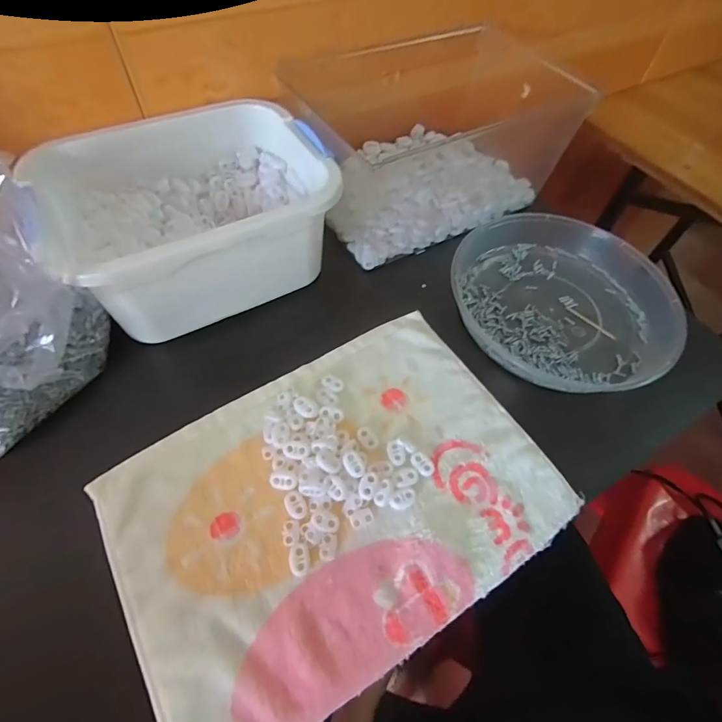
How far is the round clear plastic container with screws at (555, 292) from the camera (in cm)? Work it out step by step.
Endpoints: (456, 303), (681, 303)
True size ≈ 24.4 cm
Size in pixels = 681 - 456 = 225 px
Focal length ≈ 410 px
Distance = focal length × true size / size in pixels = 410 × 24.4 / 225 = 44.5 cm
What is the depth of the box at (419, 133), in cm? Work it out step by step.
Endpoints: (342, 175), (596, 90)
True size ≈ 32.8 cm
Size in pixels = √((596 - 342)² + (175 - 90)²) = 268 px
Distance = focal length × true size / size in pixels = 410 × 32.8 / 268 = 50.2 cm
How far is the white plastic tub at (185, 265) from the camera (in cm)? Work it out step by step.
Endpoints: (51, 269), (334, 162)
True size ≈ 30.1 cm
Size in pixels = √((334 - 51)² + (269 - 162)²) = 303 px
Distance = focal length × true size / size in pixels = 410 × 30.1 / 303 = 40.7 cm
